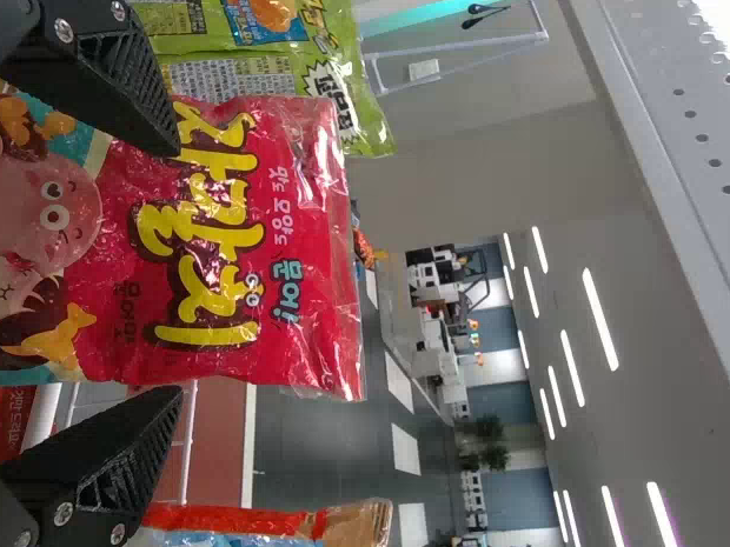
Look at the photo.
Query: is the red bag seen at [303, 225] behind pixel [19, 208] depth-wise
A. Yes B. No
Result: A.
